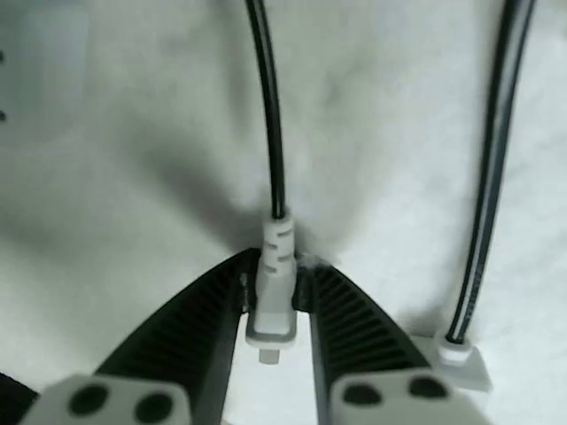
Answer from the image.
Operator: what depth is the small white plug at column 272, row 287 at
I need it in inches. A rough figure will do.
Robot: The depth is 4 inches.
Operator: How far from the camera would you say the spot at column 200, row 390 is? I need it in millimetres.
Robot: That's 81 millimetres.
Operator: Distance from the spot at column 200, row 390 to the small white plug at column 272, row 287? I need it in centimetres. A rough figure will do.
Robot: Estimated: 4 centimetres.
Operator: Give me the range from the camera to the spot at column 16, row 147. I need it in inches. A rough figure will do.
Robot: Approximately 4 inches.
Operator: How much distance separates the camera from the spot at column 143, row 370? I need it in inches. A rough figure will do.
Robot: About 3 inches.
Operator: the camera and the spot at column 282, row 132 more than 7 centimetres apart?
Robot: Yep
